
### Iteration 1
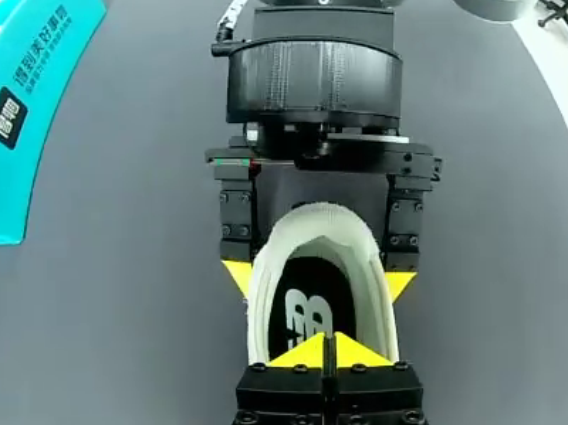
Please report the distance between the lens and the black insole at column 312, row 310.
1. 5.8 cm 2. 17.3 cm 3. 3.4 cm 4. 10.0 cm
2. 17.3 cm
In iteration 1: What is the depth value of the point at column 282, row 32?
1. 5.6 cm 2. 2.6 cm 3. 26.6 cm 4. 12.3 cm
4. 12.3 cm
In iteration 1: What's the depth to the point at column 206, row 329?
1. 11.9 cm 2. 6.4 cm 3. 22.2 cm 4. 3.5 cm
3. 22.2 cm

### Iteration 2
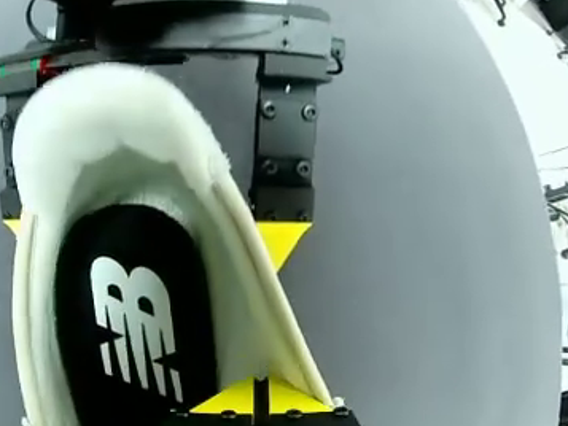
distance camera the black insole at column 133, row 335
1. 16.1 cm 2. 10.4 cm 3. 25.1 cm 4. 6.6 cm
2. 10.4 cm

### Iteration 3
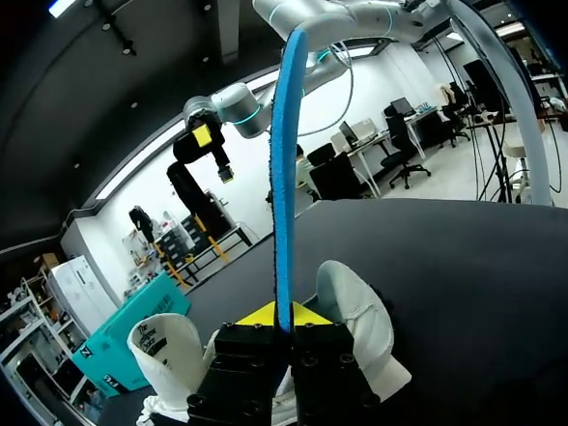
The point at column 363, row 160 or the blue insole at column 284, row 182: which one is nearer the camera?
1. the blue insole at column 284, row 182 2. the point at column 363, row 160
1. the blue insole at column 284, row 182
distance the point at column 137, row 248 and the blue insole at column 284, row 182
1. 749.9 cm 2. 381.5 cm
2. 381.5 cm
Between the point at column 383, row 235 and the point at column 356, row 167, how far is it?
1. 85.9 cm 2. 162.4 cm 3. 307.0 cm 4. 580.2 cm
3. 307.0 cm

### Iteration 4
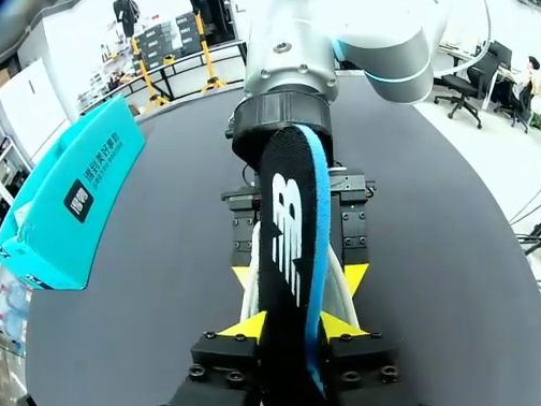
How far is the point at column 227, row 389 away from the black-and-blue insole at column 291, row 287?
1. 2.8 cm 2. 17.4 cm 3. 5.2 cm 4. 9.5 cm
3. 5.2 cm
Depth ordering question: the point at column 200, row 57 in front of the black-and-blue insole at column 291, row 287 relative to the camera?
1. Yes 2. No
2. No
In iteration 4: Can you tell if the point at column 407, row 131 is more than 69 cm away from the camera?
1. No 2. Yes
1. No
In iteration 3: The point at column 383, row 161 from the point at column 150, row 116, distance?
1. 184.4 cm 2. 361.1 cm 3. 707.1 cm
2. 361.1 cm
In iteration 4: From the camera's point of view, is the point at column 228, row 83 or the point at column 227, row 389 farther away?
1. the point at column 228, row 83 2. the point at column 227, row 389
1. the point at column 228, row 83
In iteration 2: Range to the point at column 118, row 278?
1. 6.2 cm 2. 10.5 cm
2. 10.5 cm
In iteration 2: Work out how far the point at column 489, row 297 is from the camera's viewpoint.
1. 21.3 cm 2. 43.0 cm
1. 21.3 cm
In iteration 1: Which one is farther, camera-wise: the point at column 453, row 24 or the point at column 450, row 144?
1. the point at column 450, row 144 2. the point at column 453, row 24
2. the point at column 453, row 24
